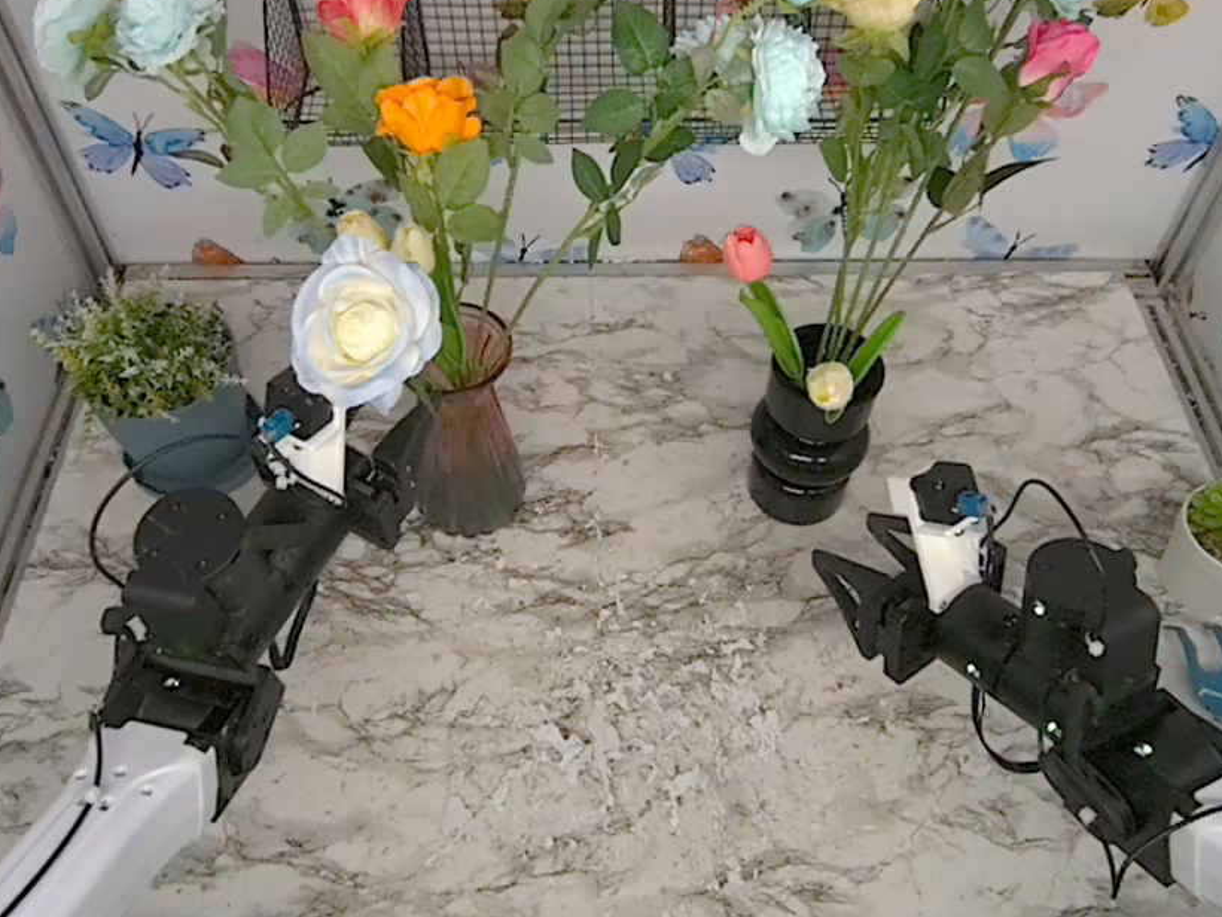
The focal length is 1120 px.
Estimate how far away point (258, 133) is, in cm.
75.7
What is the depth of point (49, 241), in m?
1.166
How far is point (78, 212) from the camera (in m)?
1.175
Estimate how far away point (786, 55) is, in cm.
65.6
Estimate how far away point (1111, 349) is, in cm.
116.4
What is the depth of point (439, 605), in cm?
97.9
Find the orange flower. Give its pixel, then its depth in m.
(429, 113), 0.814 m
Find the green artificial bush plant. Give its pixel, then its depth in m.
(139, 353), 0.935 m
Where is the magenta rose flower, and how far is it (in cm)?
(1060, 51), 78.2 cm
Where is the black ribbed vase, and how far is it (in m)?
(814, 411), 0.787 m
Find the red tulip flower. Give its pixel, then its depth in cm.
(750, 255), 82.3 cm
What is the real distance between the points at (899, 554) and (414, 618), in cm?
41.6
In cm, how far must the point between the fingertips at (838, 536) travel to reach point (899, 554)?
4.4
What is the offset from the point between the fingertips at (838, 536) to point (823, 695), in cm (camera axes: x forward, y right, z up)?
12.0, 1.5, -14.9
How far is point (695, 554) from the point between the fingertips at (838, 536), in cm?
22.2
